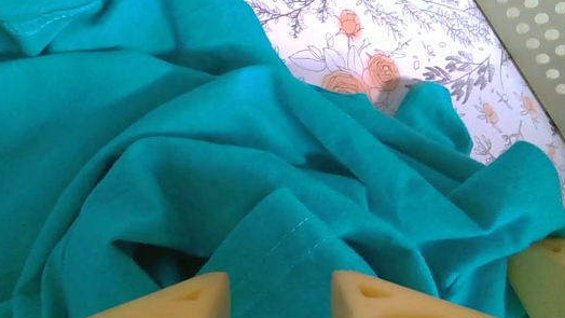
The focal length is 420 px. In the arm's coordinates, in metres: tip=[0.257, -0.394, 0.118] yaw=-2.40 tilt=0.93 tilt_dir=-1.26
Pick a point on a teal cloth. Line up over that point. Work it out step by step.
Teal cloth: at (124, 146)
Going straight down, the gripper lands at: (279, 290)
Gap right in the image ≈ -0.030 m
Gap up in the image ≈ 0.045 m
Image right, in the arm's axes = (cos(yaw), sin(yaw)) = (cos(-2.40), sin(-2.40)) = (-0.737, -0.675)
Image up, in the arm's axes = (-sin(yaw), cos(yaw)) = (0.675, -0.737)
Move = gap right × image right + gap up × image up = -0.030 × (-0.737, -0.675) + 0.045 × (0.675, -0.737) = (0.052, -0.013) m
Goal = tip + move = (0.257, -0.394) + (0.052, -0.013) = (0.309, -0.407) m
Distance to move = √(0.052² + (-0.013)²) = 0.054 m
Lined up already (within 0.02 m)? 0.054 ≥ 0.02, so no
